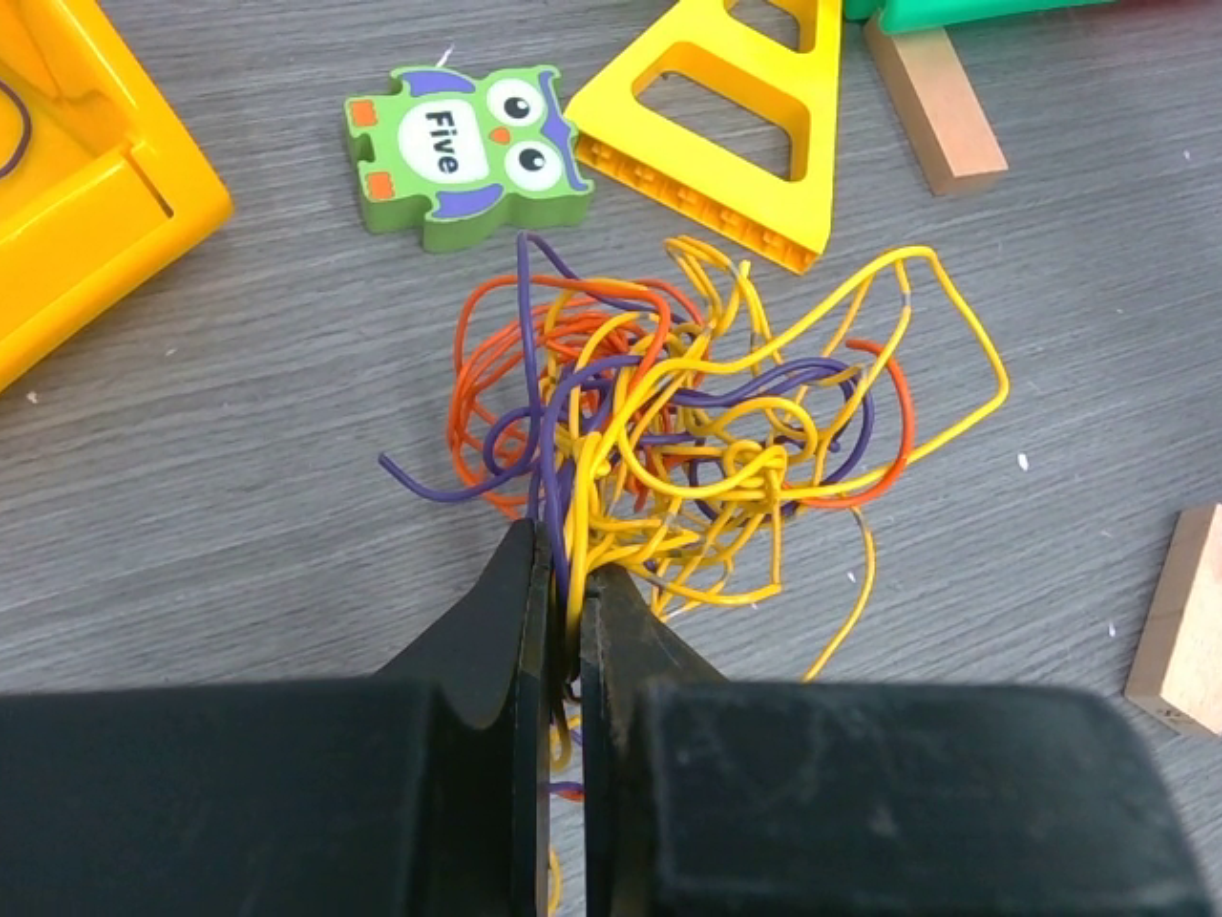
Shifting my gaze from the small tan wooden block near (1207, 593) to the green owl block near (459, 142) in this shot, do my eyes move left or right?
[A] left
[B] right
[A] left
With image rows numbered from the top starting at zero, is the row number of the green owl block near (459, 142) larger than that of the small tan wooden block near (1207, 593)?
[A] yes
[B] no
[B] no
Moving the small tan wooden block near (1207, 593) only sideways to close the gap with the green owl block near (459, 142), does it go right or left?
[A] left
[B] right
[A] left
